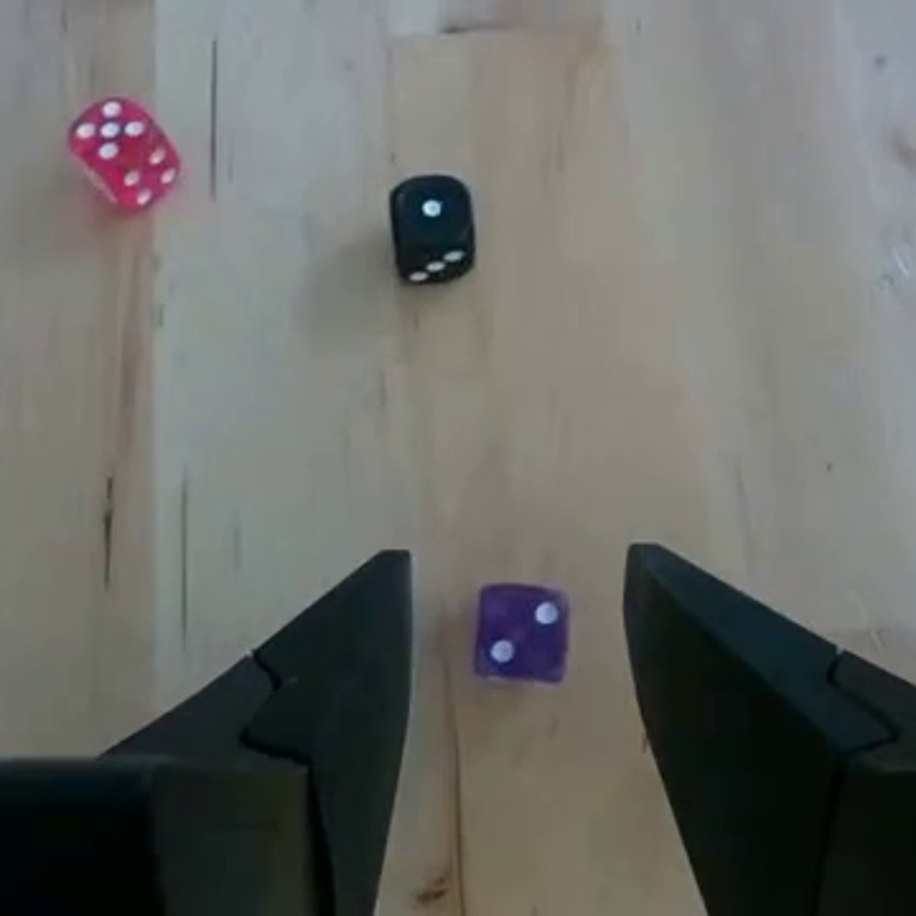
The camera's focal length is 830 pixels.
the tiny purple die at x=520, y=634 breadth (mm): 13
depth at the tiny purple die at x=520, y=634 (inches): 4.7
